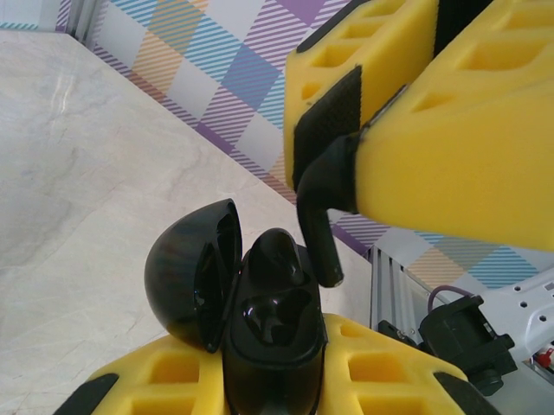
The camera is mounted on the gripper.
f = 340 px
- the black earbud located at (318,216) vs point (86,25) nearer: the black earbud located at (318,216)
- the open black case located at (268,320) range from camera: 3 inches
- point (340,82) depth value: 3 inches
- range the black earbud located at (318,216) to the open black case located at (268,320): 1 inch
